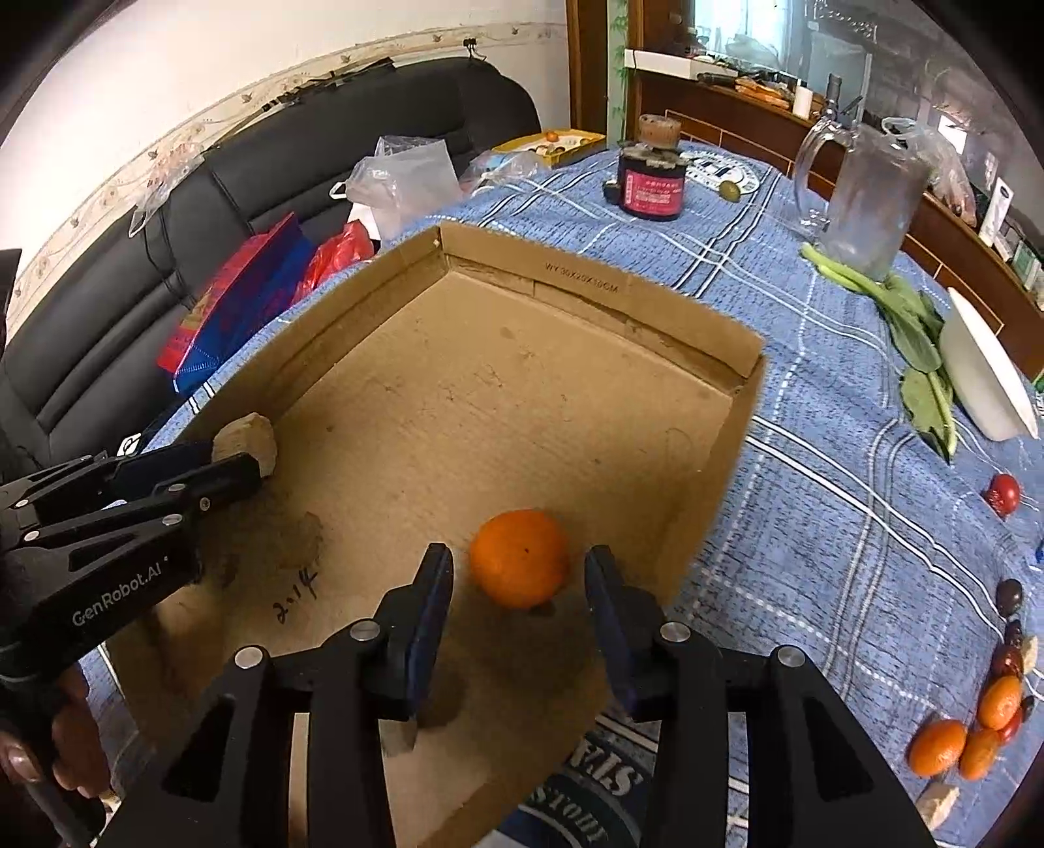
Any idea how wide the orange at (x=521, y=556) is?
1.3 in.

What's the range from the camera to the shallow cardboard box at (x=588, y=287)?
7.6 in.

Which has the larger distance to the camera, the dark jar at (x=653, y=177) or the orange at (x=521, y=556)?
The dark jar.

